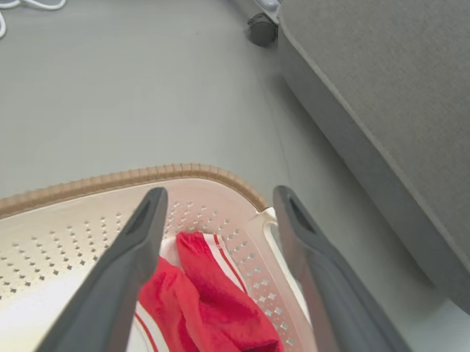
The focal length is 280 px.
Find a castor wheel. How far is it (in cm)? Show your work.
Location: (262, 28)
Endpoints: (249, 19), (272, 42)
Span in pixels = sqrt((272 - 249)**2 + (42 - 19)**2) = 33 px
Physical span ~ 6.6 cm
Depth = focal length * physical span / span in pixels = 280 * 6.6 / 33 = 56.0 cm
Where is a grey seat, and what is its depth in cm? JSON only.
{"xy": [444, 63], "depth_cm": 27.6}
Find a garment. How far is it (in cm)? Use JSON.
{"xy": [208, 331], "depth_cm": 19.5}
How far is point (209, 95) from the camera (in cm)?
48.7
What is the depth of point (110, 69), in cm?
44.8
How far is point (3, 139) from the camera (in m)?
0.346
